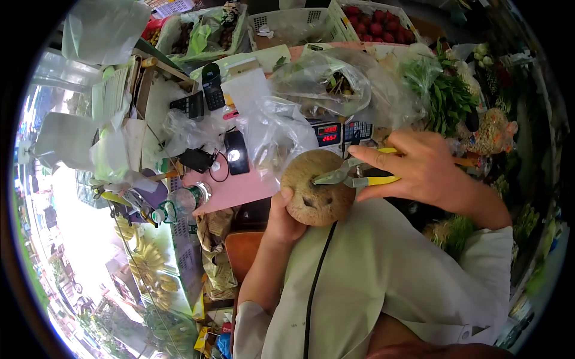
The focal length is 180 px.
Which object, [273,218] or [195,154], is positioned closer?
[273,218]

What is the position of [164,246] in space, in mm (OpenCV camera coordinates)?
(-870, 442, 950)

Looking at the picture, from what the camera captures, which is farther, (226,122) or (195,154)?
(226,122)

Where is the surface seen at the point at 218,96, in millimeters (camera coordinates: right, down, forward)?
(-287, -320, 609)

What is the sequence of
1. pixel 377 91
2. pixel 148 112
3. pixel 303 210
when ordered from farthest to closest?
pixel 148 112 → pixel 377 91 → pixel 303 210

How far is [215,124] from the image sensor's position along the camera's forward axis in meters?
0.619

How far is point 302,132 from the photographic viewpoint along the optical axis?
0.385 metres

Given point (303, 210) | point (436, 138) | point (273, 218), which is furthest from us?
point (273, 218)

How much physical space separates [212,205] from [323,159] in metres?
0.566

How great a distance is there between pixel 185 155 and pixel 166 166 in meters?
0.137

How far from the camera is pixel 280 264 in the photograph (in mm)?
344

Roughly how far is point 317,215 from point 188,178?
60.8 centimetres

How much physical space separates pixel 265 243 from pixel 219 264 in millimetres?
1000

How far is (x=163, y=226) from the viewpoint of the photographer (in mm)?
920

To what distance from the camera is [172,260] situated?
959mm

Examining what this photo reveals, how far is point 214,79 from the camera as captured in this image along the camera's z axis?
1.933ft

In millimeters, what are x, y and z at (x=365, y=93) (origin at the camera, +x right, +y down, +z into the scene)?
(133, -163, 298)

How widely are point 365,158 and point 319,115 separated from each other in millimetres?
348

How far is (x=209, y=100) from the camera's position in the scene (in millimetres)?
609

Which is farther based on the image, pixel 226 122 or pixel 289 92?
pixel 226 122

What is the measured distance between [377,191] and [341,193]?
0.053m

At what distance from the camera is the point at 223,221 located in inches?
44.32

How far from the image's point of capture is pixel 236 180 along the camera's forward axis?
67.6 cm
